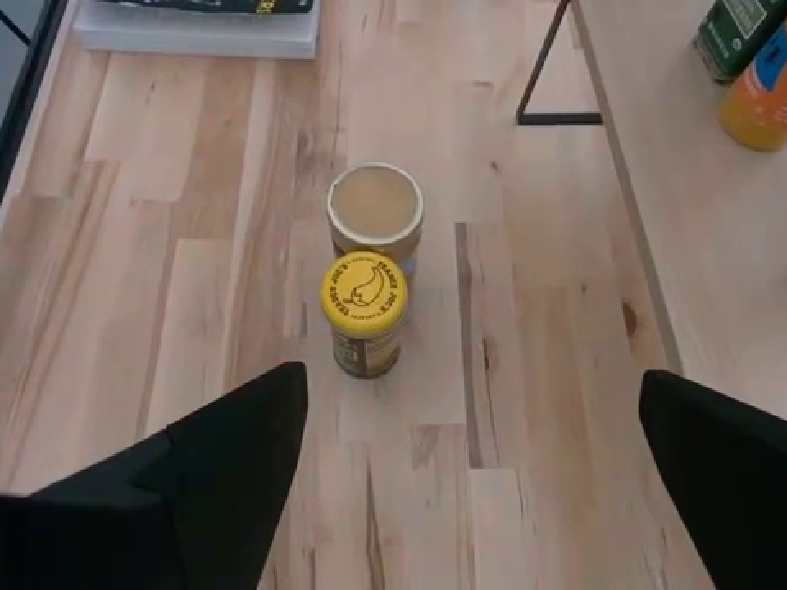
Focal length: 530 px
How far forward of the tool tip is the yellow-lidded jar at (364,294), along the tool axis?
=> About 18.1 centimetres, forward only.
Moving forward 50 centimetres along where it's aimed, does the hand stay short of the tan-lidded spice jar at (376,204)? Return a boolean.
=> False
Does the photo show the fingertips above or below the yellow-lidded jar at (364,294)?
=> In the photo, the fingertips are below the yellow-lidded jar at (364,294).
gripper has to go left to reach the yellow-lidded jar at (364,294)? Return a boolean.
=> True
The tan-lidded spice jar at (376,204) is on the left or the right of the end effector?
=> Should be left.
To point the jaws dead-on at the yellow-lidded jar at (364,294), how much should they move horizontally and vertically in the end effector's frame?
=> You'd move 4.6 centimetres left and 4.4 centimetres down.
